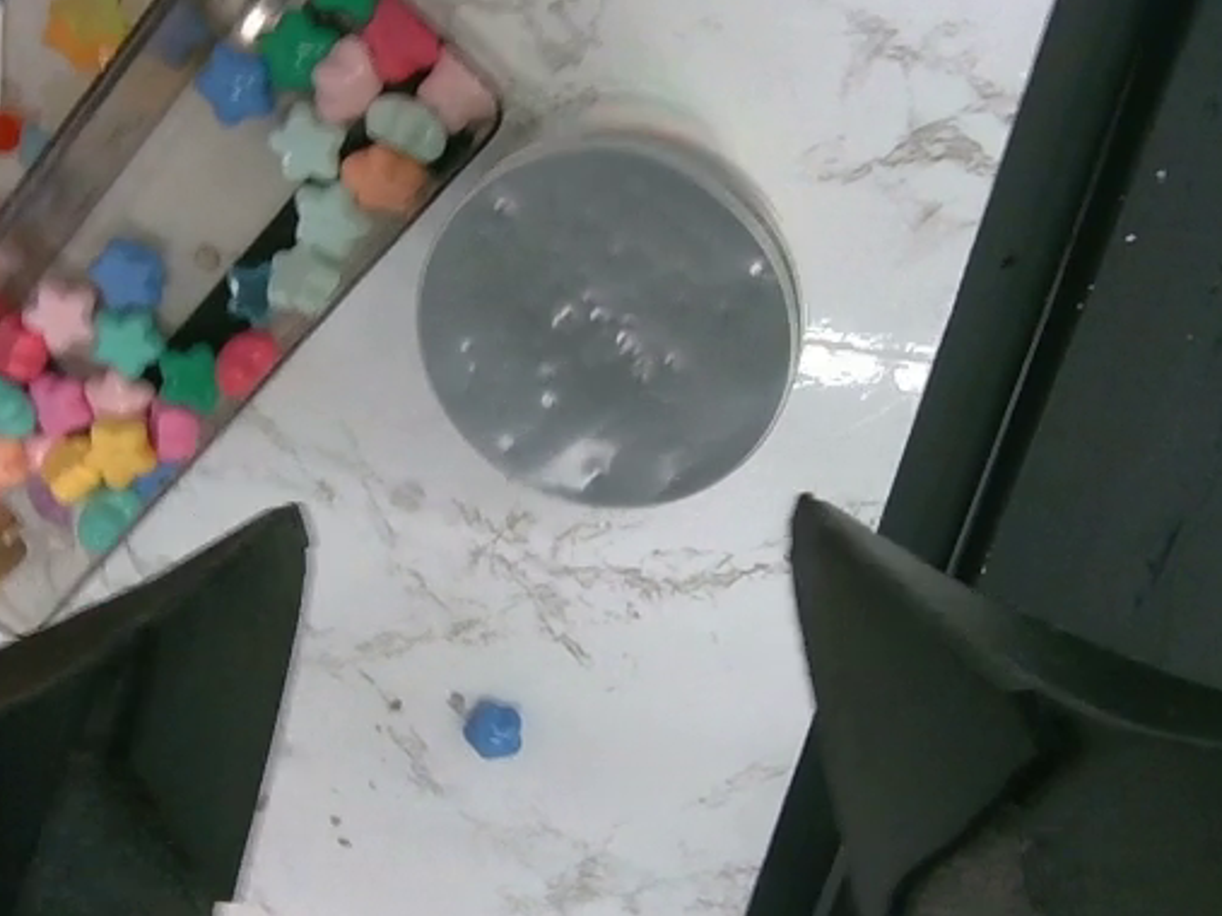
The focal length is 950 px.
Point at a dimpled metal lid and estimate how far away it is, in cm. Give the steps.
Location: (608, 297)
Endpoints: (524, 152), (693, 491)
Apparent span = √((693 - 524)² + (491 - 152)²) = 379 px
Actual span ≈ 8.3 cm
Distance = focal length · actual span / apparent span = 950 · 8.3 / 379 = 20.8 cm
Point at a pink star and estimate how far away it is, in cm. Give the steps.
Location: (56, 314)
Endpoints: (55, 353), (61, 285)
Apparent span = √((61 - 55)² + (353 - 285)²) = 68 px
Actual span ≈ 2.2 cm
Distance = focal length · actual span / apparent span = 950 · 2.2 / 68 = 30.7 cm
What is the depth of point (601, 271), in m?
0.199
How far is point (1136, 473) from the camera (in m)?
0.322
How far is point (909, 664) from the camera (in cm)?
9.6
